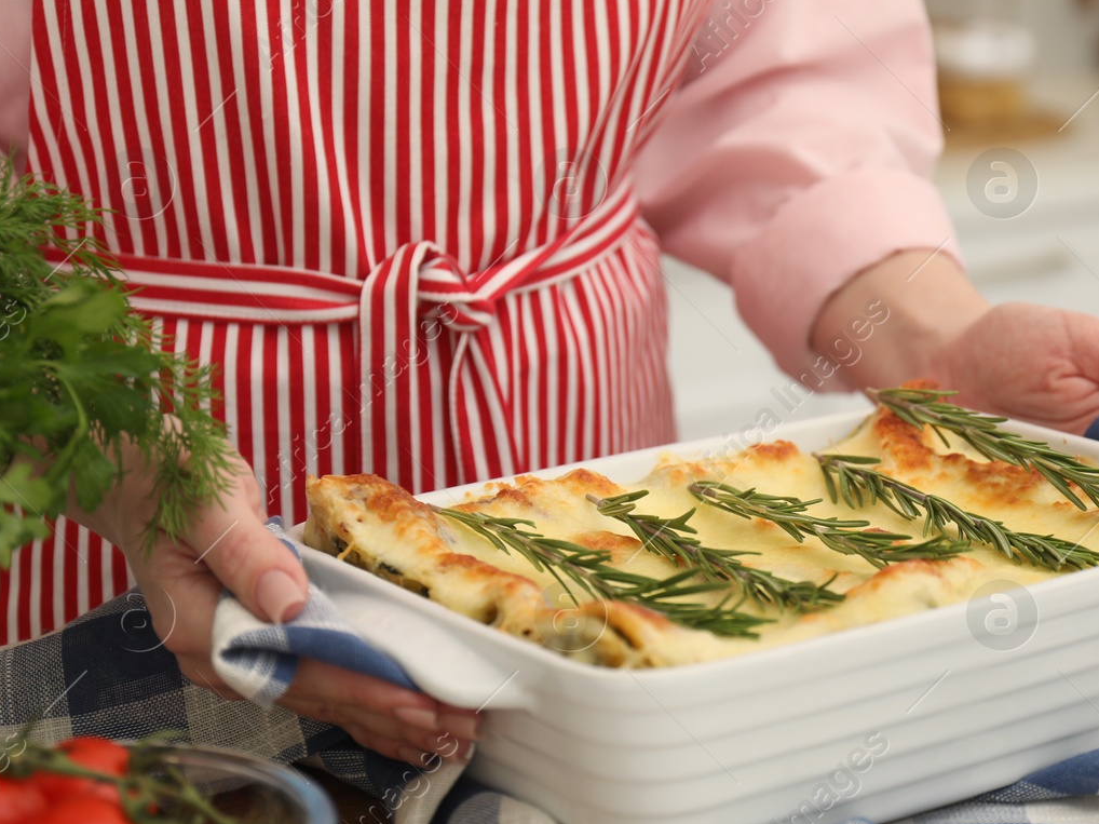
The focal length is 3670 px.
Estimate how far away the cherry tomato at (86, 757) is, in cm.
98.2
